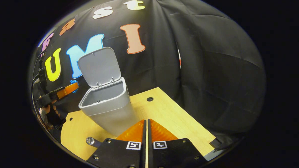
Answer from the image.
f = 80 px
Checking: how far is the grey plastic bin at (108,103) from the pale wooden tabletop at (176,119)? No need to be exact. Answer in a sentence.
The grey plastic bin at (108,103) and the pale wooden tabletop at (176,119) sit about 14 inches from each other.
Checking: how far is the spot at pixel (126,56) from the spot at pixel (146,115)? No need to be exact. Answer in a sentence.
The spot at pixel (126,56) and the spot at pixel (146,115) sit about 20 inches from each other.
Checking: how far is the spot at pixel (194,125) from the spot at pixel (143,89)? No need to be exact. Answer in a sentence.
The spot at pixel (194,125) and the spot at pixel (143,89) sit about 23 inches from each other.
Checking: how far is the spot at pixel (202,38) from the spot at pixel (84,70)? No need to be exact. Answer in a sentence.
The spot at pixel (202,38) and the spot at pixel (84,70) sit about 29 inches from each other.
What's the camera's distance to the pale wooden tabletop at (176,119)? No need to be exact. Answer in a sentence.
The distance from the camera to the pale wooden tabletop at (176,119) is 16 inches.
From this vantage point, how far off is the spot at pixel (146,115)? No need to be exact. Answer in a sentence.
The camera's distance to the spot at pixel (146,115) comes out to 19 inches.
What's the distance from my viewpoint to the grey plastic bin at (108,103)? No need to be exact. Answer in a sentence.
The depth of the grey plastic bin at (108,103) is 9 inches.
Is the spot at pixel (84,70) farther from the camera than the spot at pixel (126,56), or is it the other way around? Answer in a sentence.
From the camera's viewpoint, the farther of the spot at pixel (84,70) and the spot at pixel (126,56) is the spot at pixel (126,56).
